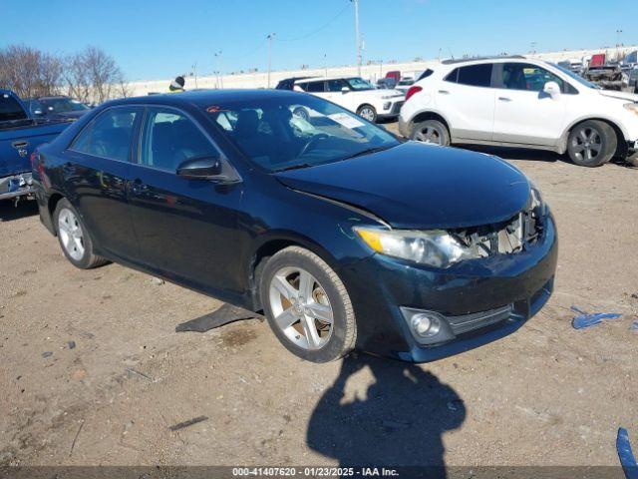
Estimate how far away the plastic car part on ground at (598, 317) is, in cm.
375.6
